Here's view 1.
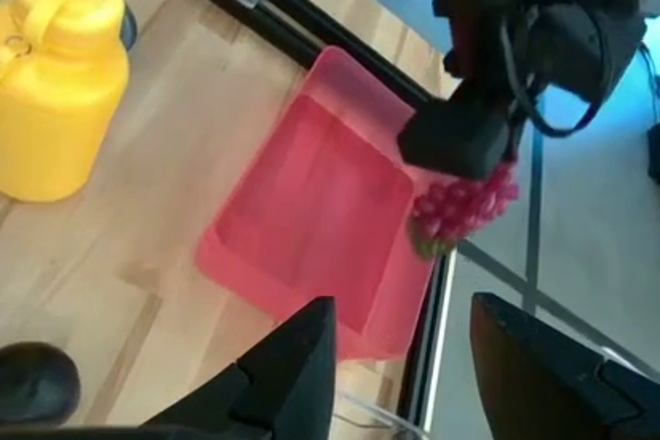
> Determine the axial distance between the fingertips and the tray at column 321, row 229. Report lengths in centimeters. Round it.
Approx. 38 centimetres.
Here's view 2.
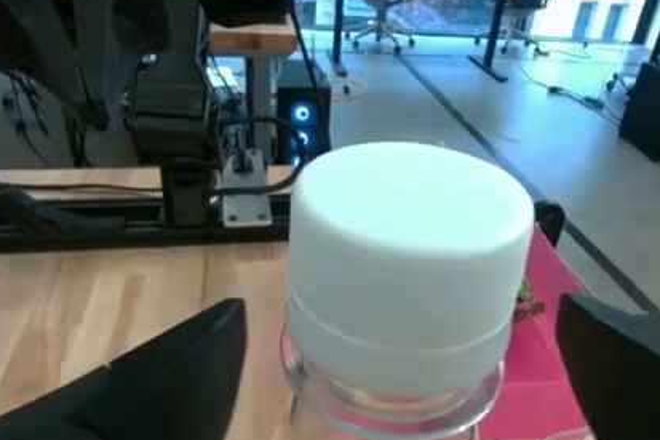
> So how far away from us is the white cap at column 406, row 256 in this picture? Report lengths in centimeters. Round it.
Approx. 5 centimetres.
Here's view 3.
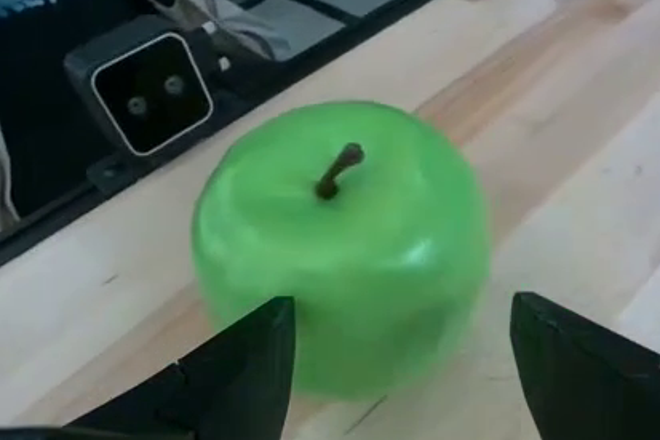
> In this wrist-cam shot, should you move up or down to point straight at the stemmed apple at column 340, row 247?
Up.
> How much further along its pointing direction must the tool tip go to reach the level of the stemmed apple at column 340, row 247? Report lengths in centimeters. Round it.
Approx. 1 centimetre.
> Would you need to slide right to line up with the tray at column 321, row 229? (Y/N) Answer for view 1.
N.
